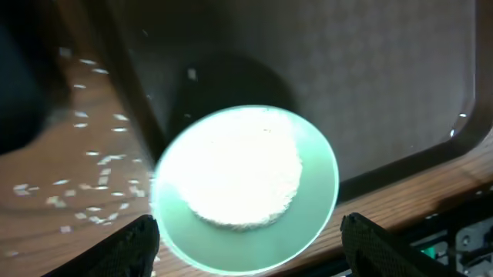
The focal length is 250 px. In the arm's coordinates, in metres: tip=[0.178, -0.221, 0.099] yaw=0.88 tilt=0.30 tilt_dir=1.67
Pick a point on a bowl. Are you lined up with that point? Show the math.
Bowl: at (248, 254)
Spot straight below the gripper: (220, 155)
Gap right in the image ≈ 0.017 m
Gap up in the image ≈ -0.072 m
Image right, in the arm's axes = (cos(yaw), sin(yaw)) = (cos(0.88), sin(0.88)) = (0.637, 0.771)
Image up, in the arm's axes = (-sin(yaw), cos(yaw)) = (-0.771, 0.637)
Move = gap right × image right + gap up × image up = 0.017 × (0.637, 0.771) + (-0.072) × (-0.771, 0.637) = (0.066, -0.033) m
Target = tip + move = (0.178, -0.221) + (0.066, -0.033) = (0.244, -0.254) m
Length of the move = √(0.066² + (-0.033)²) = 0.074 m
Lined up (within 0.02 m)? 0.074 ≥ 0.02, so no
